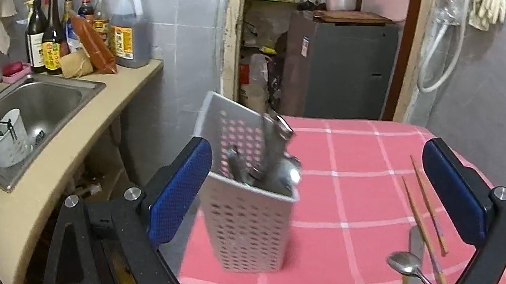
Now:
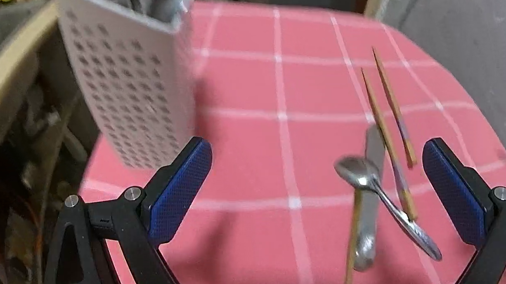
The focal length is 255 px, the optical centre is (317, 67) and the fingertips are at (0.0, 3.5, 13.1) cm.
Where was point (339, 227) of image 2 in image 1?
out of view
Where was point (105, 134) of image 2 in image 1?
[216, 250]
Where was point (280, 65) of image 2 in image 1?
[337, 179]
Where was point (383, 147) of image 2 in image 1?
[422, 242]
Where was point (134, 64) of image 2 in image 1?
[261, 216]
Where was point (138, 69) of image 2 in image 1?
[263, 218]
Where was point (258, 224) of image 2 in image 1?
out of view
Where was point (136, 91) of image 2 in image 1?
[256, 229]
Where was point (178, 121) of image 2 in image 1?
[282, 243]
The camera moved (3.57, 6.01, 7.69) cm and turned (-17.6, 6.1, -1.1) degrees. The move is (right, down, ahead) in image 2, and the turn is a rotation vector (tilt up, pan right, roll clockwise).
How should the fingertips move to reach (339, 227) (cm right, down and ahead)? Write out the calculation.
Match in image 1: out of view, so can't triangulate
Depth ≈ 17.1 cm
Right of the camera ≈ 1.7 cm
Down from the camera ≈ 12.6 cm
Offset = (right, down, depth) - fingertips = (1.7, 12.6, 17.1) - (0.0, 3.5, 13.1) = (1.7, 9.1, 4.0) cm
Is that point where the fingertips would close? no
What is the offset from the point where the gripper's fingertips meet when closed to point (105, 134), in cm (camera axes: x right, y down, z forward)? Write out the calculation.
Match in image 1: (216, 250)
Lens distortion: too large to triangulate
Depth ≈ 13.3 cm
Right of the camera ≈ -15.5 cm
Down from the camera ≈ 5.0 cm
Offset = (right, down, depth) - fingertips = (-15.5, 5.0, 13.3) - (0.0, 3.5, 13.1) = (-15.5, 1.5, 0.2) cm
Is that point where the fingertips would close? no
